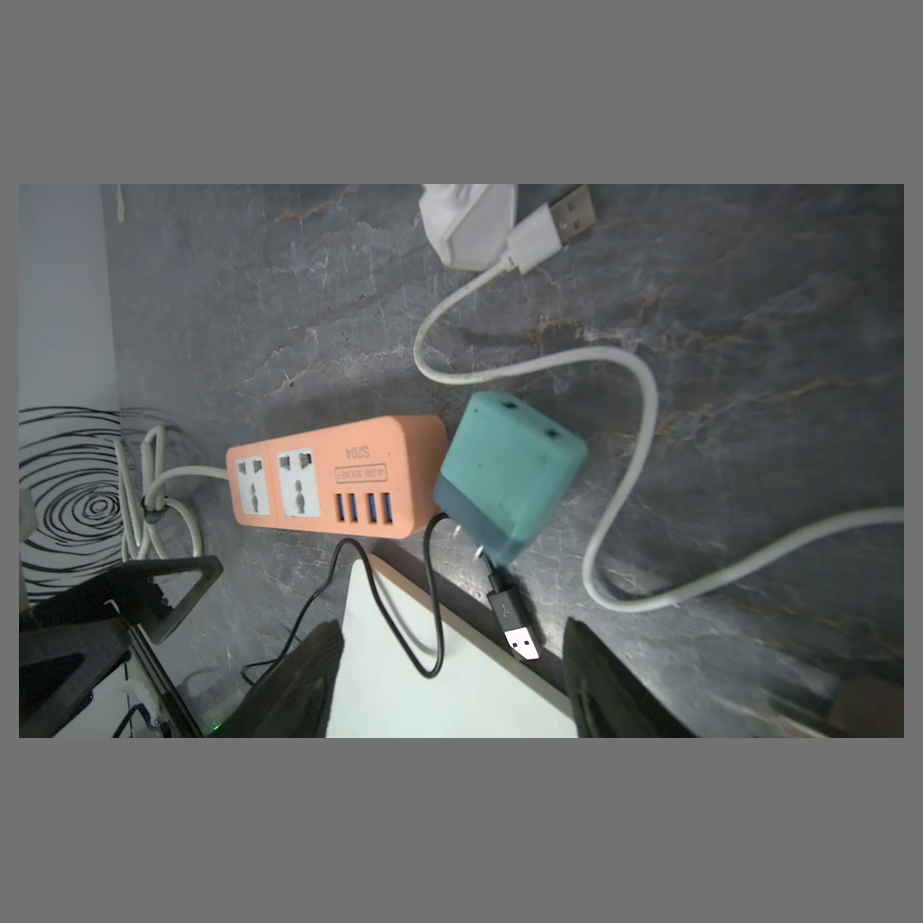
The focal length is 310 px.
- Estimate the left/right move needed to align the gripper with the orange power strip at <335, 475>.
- 5.7 cm to the left
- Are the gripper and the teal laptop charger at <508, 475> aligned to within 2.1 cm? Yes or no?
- No
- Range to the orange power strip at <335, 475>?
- 14.8 cm
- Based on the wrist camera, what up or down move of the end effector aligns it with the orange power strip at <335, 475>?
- 1.5 cm up
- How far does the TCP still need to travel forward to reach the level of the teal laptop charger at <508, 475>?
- 2.5 cm
